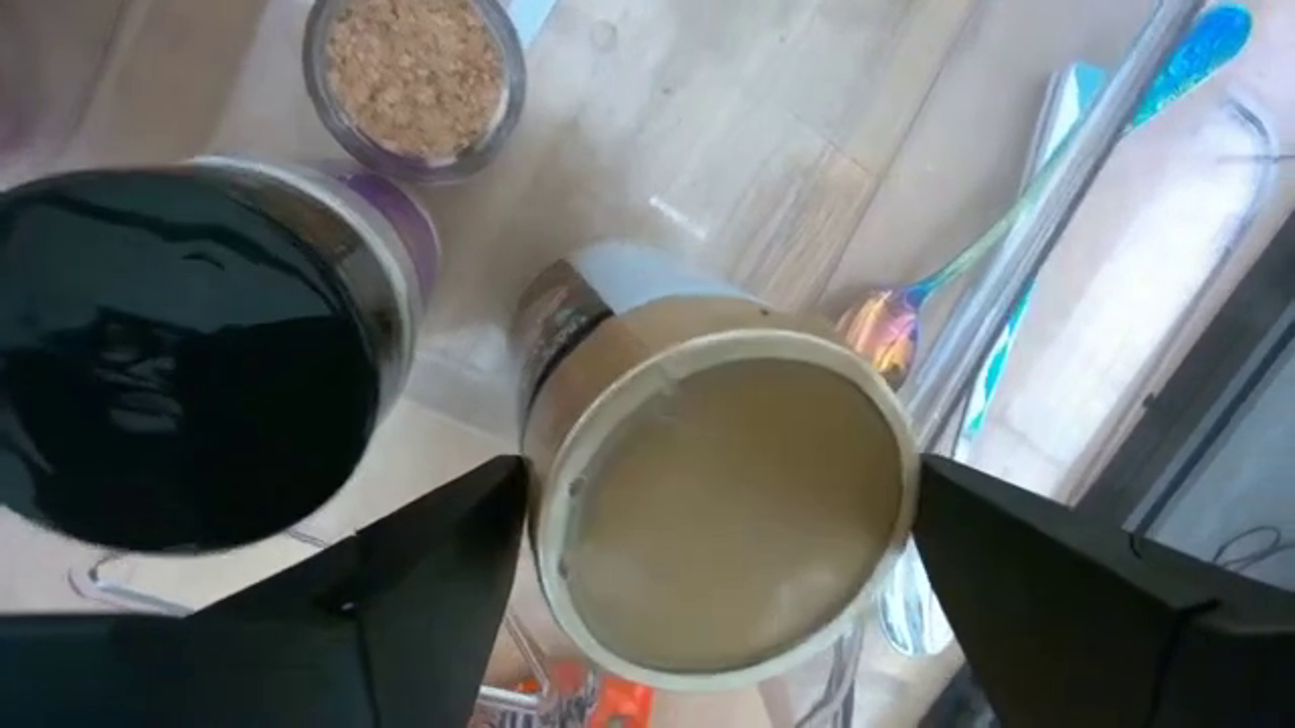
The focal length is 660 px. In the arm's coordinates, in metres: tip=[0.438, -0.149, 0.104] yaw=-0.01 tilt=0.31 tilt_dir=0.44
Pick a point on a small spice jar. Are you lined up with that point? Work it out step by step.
Small spice jar: pixel (419, 168)
Spot straight below the gripper: (713, 478)
Error right in the picture ≈ -0.045 m
Error up in the picture ≈ 0.052 m
Picture right, in the arm's axes = (cos(yaw), sin(yaw)) = (cos(-0.01), sin(-0.01)) = (1.000, -0.010)
Picture up, in the arm's axes = (-sin(yaw), cos(yaw)) = (0.010, 1.000)
Move = error right * picture right + error up * picture up = -0.045 * (1.000, -0.010) + 0.052 * (0.010, 1.000) = (-0.044, 0.052) m
New position = tip + move = (0.438, -0.149) + (-0.044, 0.052) = (0.394, -0.097) m
Distance to move = sqrt((-0.044)^2 + 0.052^2) = 0.068 m
Lined up (within 0.02 m)? 0.068 >= 0.02, so no
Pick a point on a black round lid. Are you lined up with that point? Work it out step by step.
Black round lid: pixel (191, 373)
Spot straight below the gripper: (713, 478)
Error right in the picture ≈ -0.067 m
Error up in the picture ≈ 0.026 m
Picture right, in the arm's axes = (cos(yaw), sin(yaw)) = (cos(-0.01), sin(-0.01)) = (1.000, -0.010)
Picture up, in the arm's axes = (-sin(yaw), cos(yaw)) = (0.010, 1.000)
Move = error right * picture right + error up * picture up = -0.067 * (1.000, -0.010) + 0.026 * (0.010, 1.000) = (-0.067, 0.027) m
New position = tip + move = (0.438, -0.149) + (-0.067, 0.027) = (0.371, -0.122) m
Distance to move = sqrt((-0.067)^2 + 0.027^2) = 0.072 m
Lined up (within 0.02 m)? 0.072 >= 0.02, so no
